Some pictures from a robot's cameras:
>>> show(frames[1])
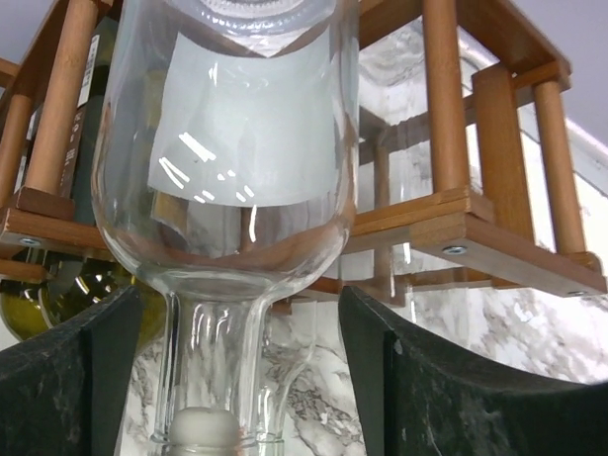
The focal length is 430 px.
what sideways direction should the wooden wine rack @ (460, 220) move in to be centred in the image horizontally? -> left
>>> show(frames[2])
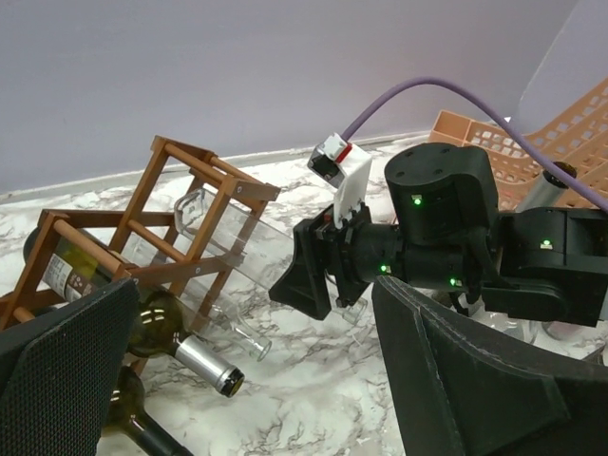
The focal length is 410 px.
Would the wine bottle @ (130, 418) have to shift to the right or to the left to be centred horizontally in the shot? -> right
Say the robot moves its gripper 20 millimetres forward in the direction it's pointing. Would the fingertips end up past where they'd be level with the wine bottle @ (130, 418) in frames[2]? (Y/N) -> N
